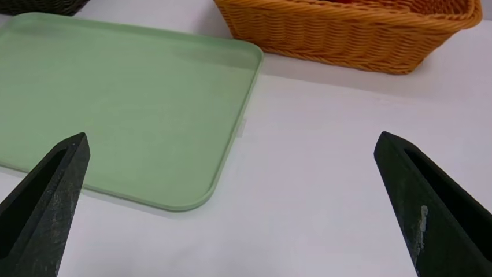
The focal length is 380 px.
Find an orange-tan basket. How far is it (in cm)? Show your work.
Position in the image: (355, 32)
Edge pixels: (220, 12), (481, 12)
Apparent size = 481 - 220 = 261 px
Real size ≈ 26.9 cm
Depth = focal length * real size / apparent size = 380 * 26.9 / 261 = 39.2 cm
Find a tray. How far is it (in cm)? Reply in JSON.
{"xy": [142, 87], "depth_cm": 44.5}
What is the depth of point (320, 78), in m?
0.443
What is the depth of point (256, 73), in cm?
43.5
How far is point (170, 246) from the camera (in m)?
0.308
